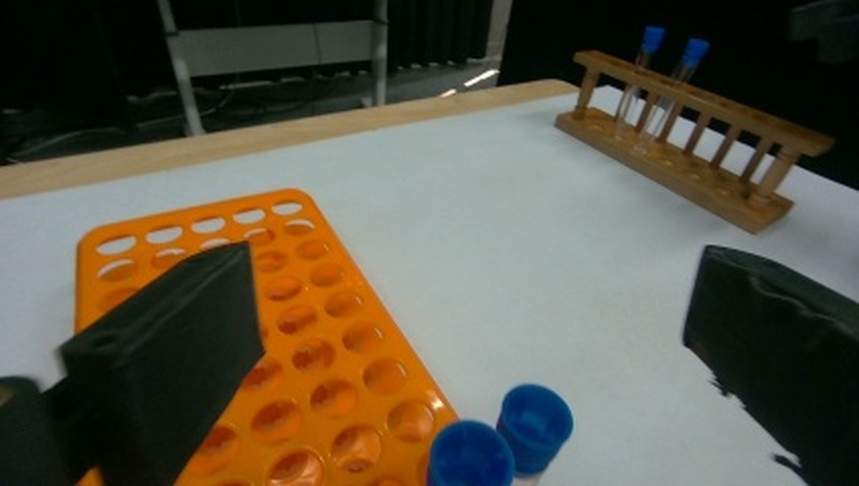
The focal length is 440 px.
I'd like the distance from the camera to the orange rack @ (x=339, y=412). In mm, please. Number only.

171

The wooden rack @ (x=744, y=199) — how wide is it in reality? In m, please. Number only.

0.089

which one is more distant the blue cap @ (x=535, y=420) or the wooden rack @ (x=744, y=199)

wooden rack

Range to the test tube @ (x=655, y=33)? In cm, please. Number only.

41.1

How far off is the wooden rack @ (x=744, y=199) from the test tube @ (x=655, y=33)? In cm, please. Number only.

17.6

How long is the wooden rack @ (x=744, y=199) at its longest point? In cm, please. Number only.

21.4

